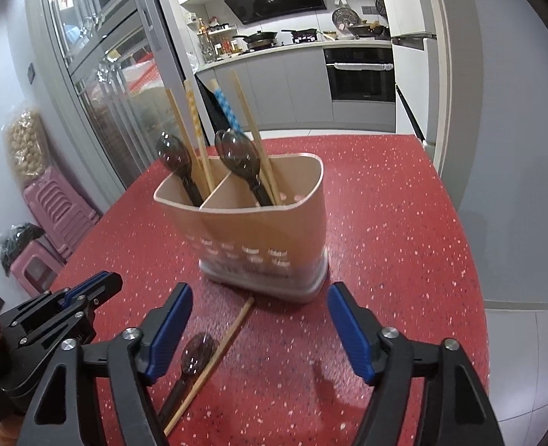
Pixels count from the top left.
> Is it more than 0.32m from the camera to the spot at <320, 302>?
no
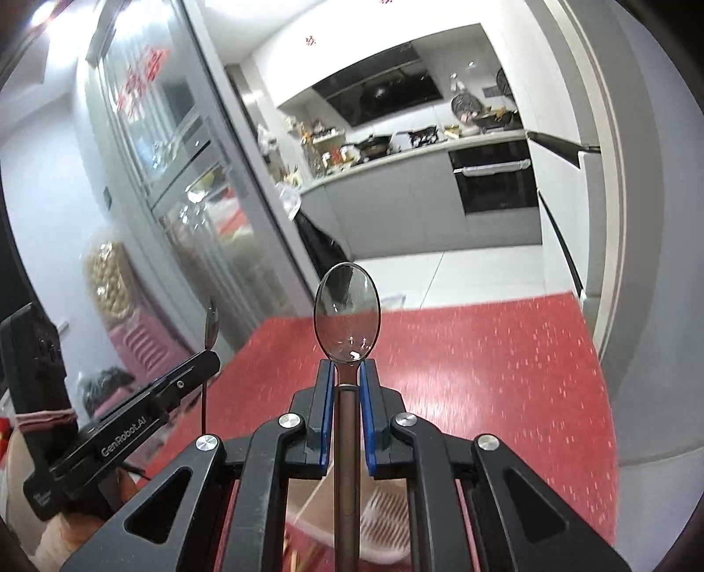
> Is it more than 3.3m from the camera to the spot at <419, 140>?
no
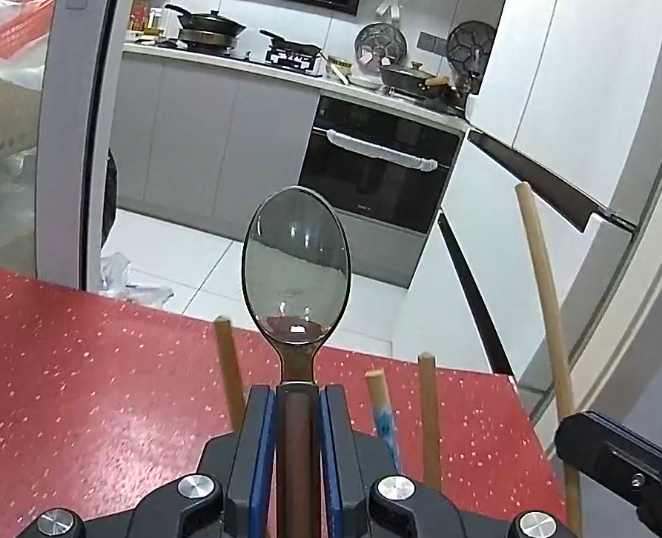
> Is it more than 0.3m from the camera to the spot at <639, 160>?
yes
